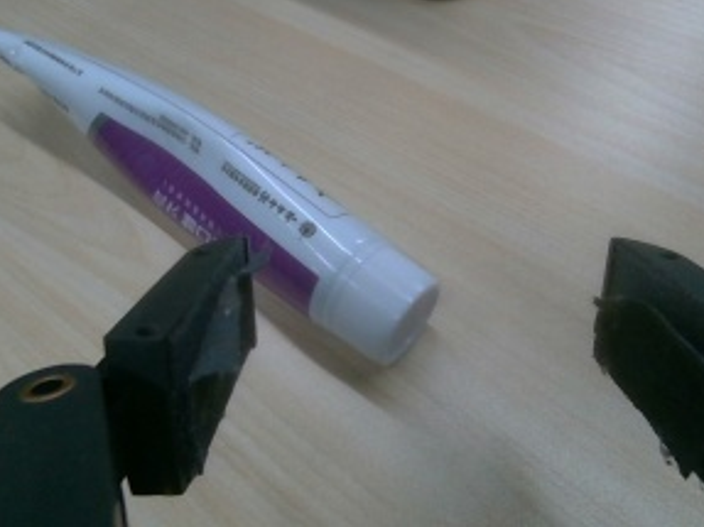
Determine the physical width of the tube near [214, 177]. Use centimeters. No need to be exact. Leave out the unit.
4
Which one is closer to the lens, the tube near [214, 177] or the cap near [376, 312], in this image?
cap
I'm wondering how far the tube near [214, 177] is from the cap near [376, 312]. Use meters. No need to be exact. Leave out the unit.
0.06
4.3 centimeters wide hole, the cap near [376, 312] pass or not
Yes
